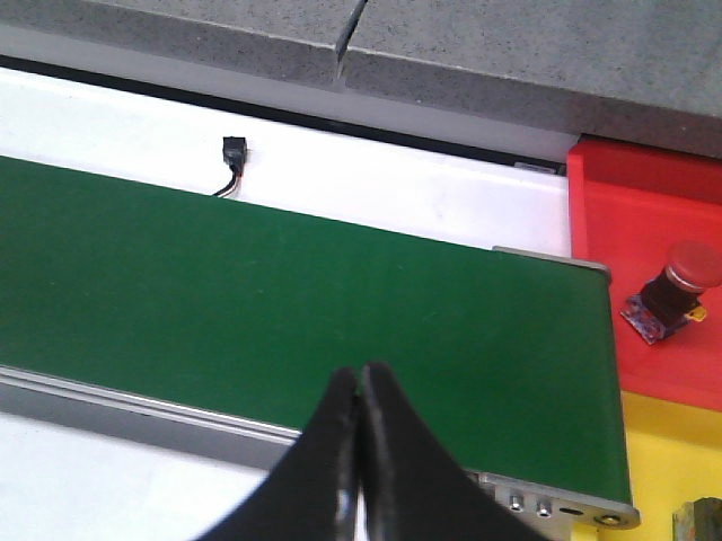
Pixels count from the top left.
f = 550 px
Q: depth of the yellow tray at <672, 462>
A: 14.0 in
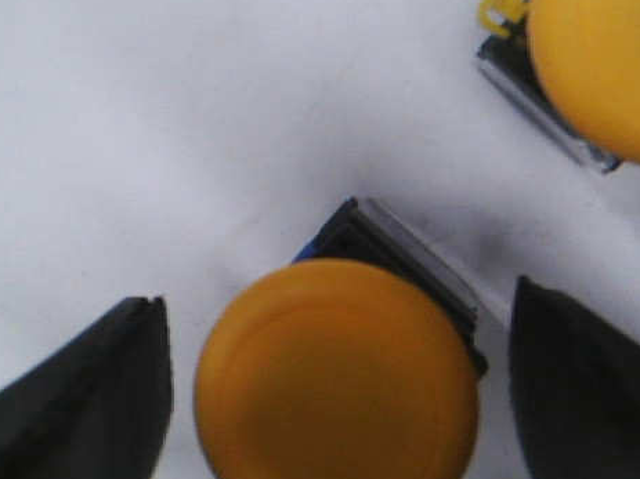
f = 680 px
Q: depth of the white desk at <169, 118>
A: 6.5 in
